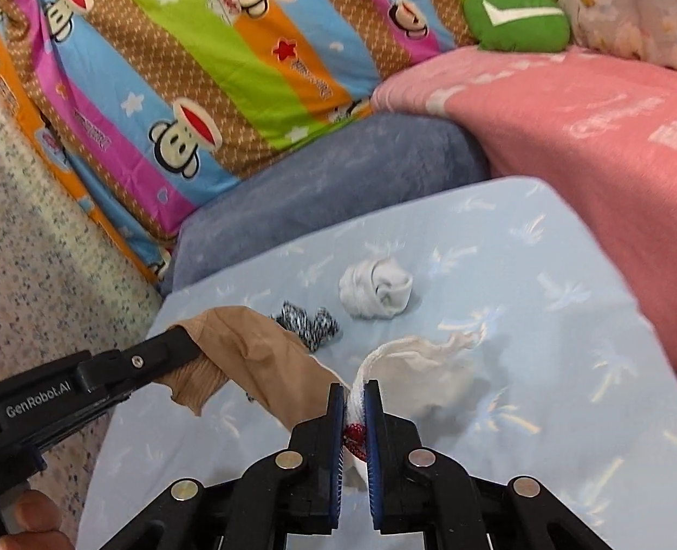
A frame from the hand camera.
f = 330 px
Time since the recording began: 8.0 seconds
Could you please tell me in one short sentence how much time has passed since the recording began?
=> 8.0 seconds have passed since the recording began.
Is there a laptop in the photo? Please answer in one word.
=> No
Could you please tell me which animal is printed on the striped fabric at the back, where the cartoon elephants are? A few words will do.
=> They are cartoon monkeys, not elephants.
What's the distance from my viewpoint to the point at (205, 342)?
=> ~15.0 cm
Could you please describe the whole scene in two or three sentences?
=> Black gripper jaws are holding a piece of fabric above a pale surface with a faint printed pattern, where a rolled white cloth and a small black-and-white bundle also lie. A second black tool on the left holds part of the fabric, with someone's fingers visible near its handle. Behind them are colourful cartoon-monkey fabric, a grey-blue cushioned edge and a pink cover.
